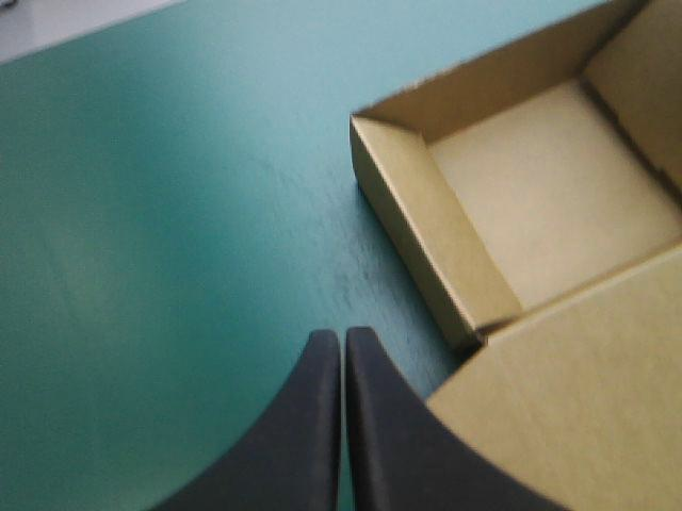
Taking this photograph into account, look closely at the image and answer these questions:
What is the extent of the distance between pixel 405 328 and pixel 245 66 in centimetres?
28.0

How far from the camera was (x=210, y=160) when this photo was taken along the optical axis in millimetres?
455

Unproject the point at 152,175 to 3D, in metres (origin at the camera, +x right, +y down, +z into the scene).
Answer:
(-0.158, -0.047, 0.455)

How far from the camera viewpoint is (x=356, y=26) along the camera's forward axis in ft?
1.62

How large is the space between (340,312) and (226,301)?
8.9 centimetres

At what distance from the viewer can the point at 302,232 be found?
42.2 cm

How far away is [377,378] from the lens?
3.62 inches

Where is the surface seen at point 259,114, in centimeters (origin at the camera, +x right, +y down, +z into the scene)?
(-6.9, -10.2, 46.8)

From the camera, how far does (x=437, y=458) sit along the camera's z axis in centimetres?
6.9

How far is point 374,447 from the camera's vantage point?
7.2 cm

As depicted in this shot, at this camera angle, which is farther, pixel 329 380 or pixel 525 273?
pixel 525 273

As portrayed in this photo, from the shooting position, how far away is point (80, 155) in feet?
1.54

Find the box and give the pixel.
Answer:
(553,192)

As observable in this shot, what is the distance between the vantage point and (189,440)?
375mm

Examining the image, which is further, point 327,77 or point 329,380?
point 327,77

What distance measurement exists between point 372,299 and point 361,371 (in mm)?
305

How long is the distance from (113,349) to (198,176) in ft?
0.51
